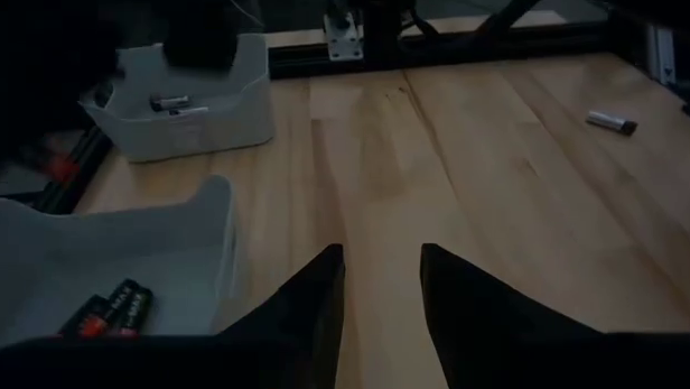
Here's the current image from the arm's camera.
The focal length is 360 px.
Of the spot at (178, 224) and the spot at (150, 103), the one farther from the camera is the spot at (150, 103).
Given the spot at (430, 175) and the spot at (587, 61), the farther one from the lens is the spot at (587, 61).
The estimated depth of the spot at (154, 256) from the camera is 32 cm.
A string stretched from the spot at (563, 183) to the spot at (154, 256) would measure 40 cm.
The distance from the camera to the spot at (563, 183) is 36 cm.
